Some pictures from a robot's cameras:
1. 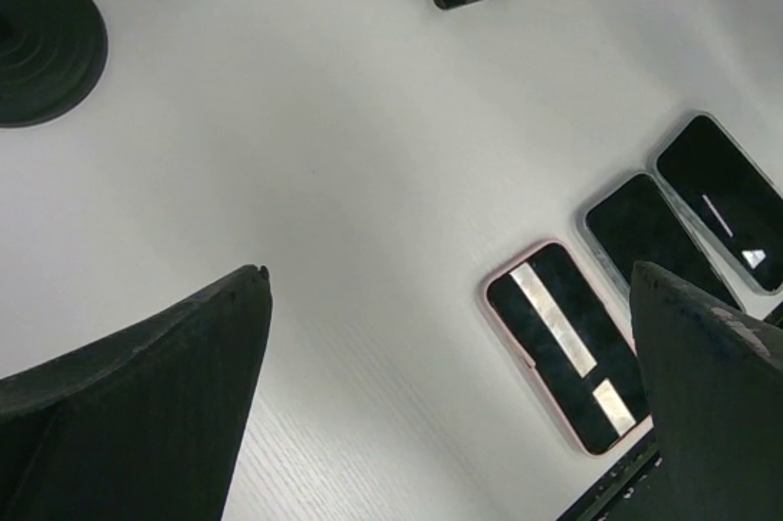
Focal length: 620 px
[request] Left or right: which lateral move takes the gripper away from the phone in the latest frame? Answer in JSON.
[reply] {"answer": "left"}
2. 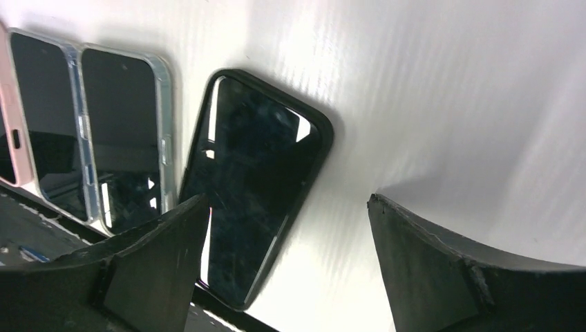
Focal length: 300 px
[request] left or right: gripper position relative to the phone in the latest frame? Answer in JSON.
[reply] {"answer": "right"}
